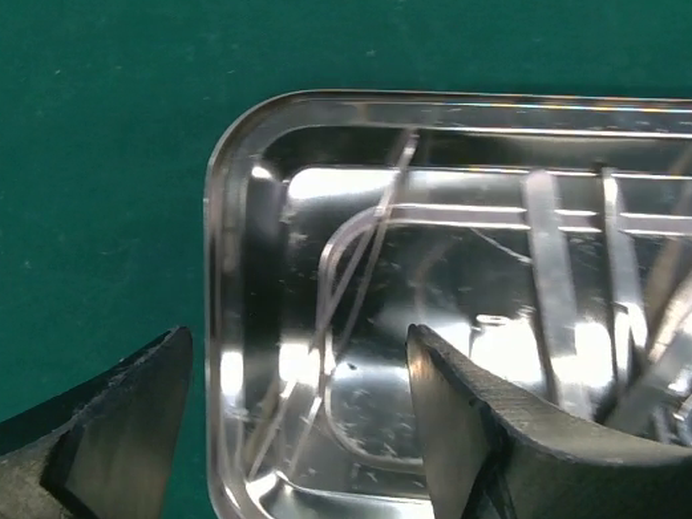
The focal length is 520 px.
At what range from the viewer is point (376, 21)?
157mm

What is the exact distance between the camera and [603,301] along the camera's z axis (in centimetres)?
16.9

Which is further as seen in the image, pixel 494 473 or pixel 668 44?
pixel 668 44

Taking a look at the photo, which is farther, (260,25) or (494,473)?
(260,25)

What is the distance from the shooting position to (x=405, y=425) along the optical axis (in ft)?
0.600

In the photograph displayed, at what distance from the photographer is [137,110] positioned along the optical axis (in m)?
0.168

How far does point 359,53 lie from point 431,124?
3.1 cm

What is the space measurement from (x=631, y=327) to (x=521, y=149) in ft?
0.223

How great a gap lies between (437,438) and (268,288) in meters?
0.082

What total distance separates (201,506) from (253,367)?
0.201 ft

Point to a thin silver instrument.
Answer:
[346,280]

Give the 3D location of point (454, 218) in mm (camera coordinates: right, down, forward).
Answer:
(35, -13, 167)

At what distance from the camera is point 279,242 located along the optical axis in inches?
6.82

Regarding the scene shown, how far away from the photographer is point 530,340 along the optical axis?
173 mm

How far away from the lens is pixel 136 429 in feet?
0.333

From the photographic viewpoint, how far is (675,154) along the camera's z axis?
0.158 m

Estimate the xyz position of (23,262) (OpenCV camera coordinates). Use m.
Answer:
(-0.117, 0.001, 0.182)
